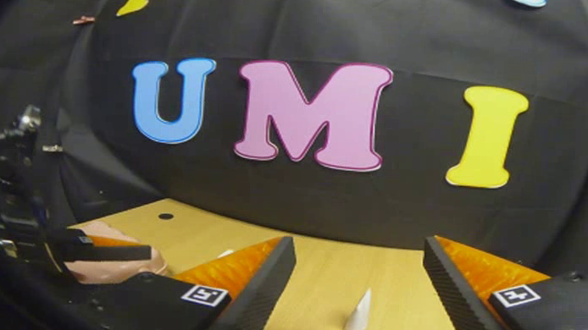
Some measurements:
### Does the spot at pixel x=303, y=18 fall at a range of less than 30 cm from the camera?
no

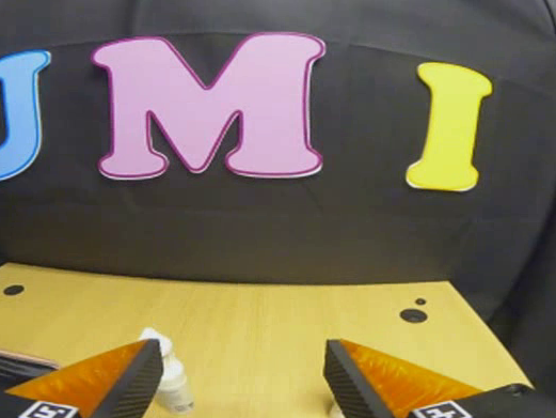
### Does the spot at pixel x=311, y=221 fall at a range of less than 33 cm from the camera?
no

